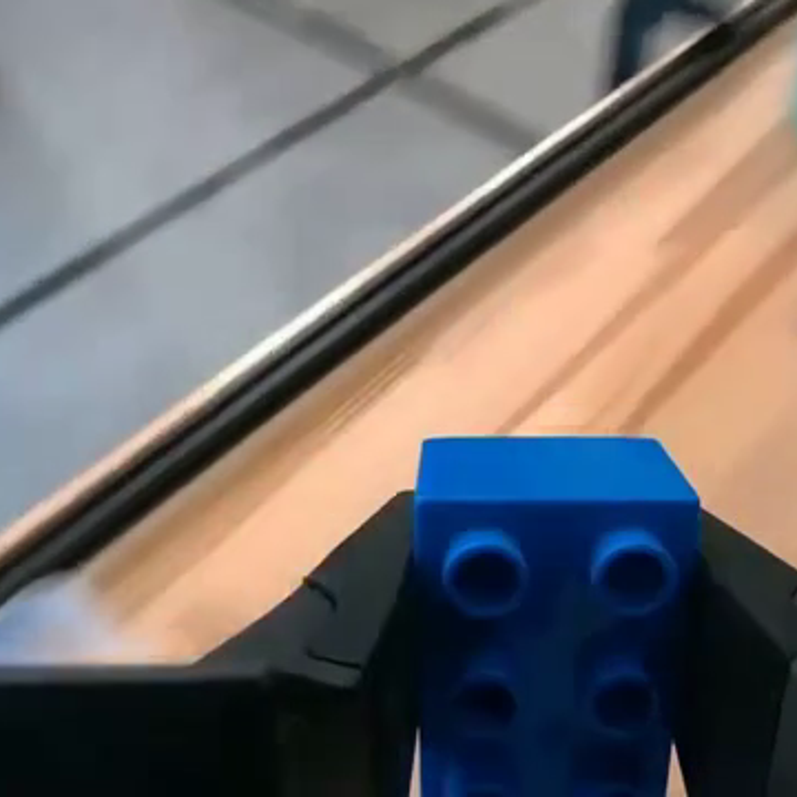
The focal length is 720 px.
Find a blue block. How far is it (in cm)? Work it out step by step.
Pixel: (559, 590)
Edges: (419, 616), (685, 616)
Apparent span = 685 - 419 = 266 px
True span: about 3.1 cm
Depth = focal length * true span / apparent span = 720 * 3.1 / 266 = 8.4 cm
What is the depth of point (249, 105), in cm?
214.2
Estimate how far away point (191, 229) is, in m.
1.832
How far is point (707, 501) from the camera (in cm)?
32.5
